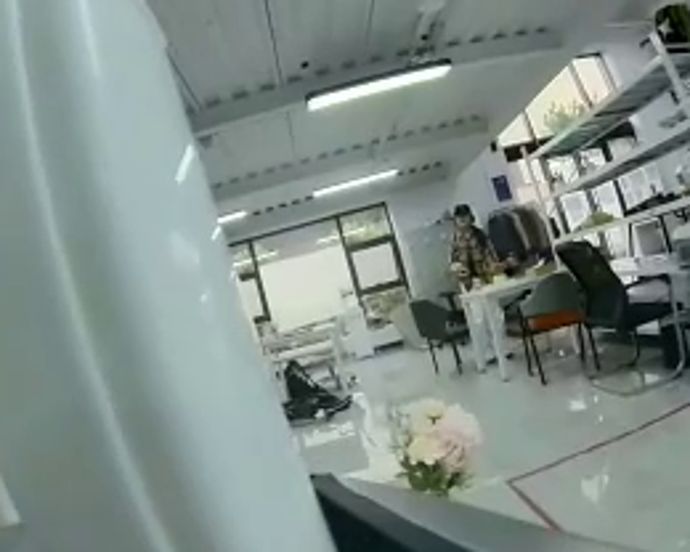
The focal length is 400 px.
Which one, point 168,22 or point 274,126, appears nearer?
point 168,22

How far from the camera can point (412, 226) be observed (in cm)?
492.0

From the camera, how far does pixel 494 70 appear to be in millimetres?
3884

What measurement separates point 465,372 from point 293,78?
3.189 meters

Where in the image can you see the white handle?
(99, 407)

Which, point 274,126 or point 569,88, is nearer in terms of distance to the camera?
point 274,126

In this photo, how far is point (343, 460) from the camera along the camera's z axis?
2.589m

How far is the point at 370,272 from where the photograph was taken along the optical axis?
4.895 m

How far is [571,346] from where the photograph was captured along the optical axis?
3.675 m

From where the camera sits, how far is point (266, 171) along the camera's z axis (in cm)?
449.8

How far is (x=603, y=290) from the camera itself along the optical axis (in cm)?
244.9

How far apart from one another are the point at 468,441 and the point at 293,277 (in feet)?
14.206

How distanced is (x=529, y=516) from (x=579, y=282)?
1.753 metres

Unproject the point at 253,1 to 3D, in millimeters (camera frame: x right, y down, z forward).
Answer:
(-527, -1742, 2191)

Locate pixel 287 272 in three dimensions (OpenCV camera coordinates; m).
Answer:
(-0.694, -0.050, 4.851)

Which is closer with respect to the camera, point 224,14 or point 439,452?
point 439,452

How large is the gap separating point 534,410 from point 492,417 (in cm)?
28.3

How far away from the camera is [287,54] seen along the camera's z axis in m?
2.854
